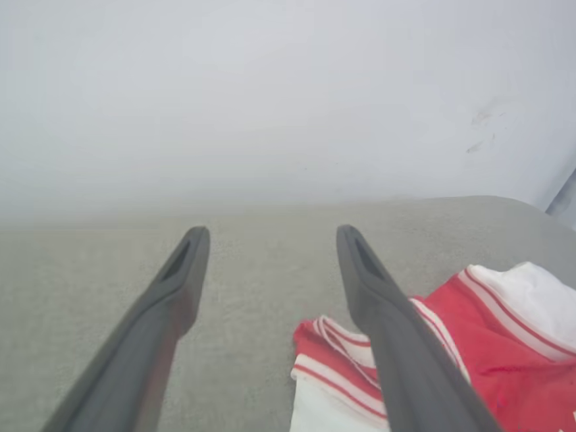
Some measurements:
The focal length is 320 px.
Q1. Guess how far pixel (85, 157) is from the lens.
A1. 47.8 cm

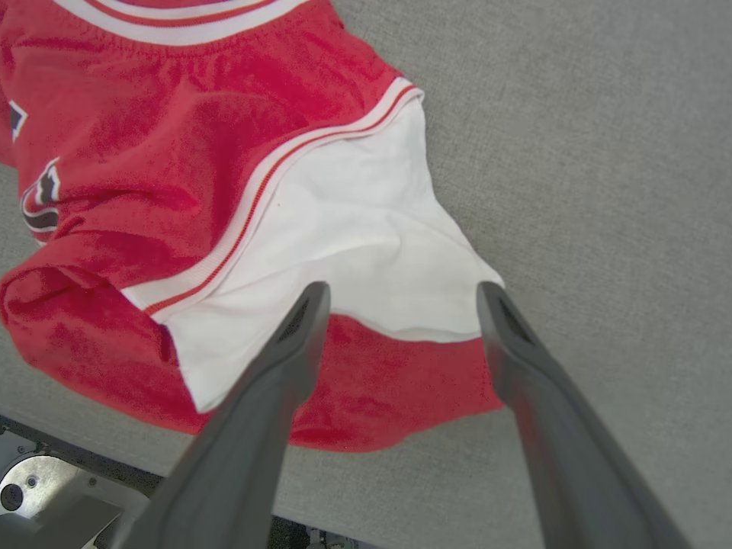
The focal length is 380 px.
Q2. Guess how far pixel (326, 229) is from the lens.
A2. 16.0 cm

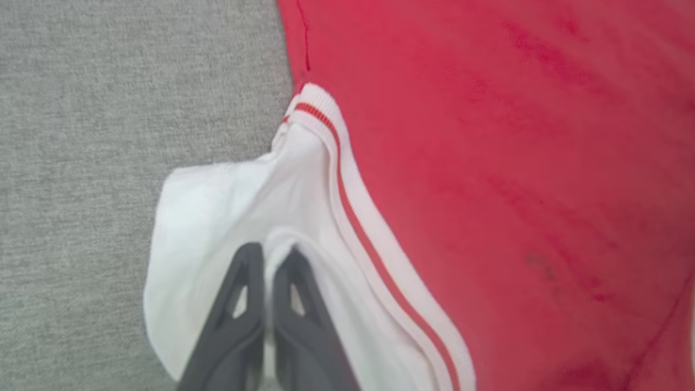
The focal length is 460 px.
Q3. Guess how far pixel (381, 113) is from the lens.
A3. 19.5 cm

